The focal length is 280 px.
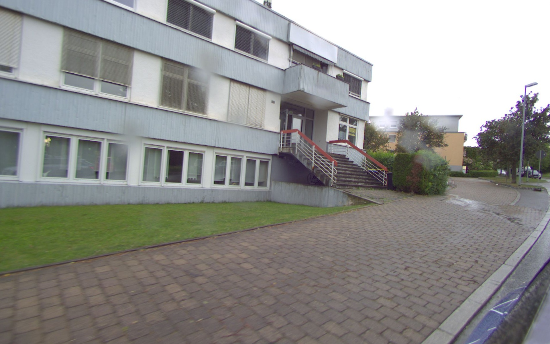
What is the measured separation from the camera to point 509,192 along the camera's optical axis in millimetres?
17971

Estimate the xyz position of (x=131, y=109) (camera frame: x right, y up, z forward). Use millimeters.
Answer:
(-5314, 2177, 10822)

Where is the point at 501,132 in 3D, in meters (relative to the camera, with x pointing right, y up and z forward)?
(20.87, 3.19, 25.76)

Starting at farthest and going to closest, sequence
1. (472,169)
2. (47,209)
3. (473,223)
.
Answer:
1. (472,169)
2. (47,209)
3. (473,223)

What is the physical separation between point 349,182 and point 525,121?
22032mm

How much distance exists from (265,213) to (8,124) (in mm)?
8405

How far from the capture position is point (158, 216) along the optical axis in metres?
7.74

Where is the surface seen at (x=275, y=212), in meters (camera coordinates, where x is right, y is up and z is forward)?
(0.12, -1.34, 9.06)

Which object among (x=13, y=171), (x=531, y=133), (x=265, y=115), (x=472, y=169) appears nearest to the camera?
(x=13, y=171)

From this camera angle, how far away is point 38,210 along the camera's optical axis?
815cm

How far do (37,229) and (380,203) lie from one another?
9.65m

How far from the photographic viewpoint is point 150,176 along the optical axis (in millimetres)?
11742

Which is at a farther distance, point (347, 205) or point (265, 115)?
point (265, 115)

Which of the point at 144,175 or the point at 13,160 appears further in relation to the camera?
the point at 144,175

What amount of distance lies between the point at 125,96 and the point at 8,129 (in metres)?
3.60

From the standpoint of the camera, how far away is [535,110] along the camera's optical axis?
2508cm

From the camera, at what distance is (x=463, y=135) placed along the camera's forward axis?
48520 millimetres

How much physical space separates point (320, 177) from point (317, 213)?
4.99 m

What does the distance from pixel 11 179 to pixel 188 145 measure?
19.4ft

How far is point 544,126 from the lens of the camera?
24919 millimetres

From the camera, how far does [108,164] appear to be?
35.3 feet

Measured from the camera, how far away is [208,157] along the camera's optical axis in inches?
513

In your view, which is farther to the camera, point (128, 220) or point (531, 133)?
point (531, 133)
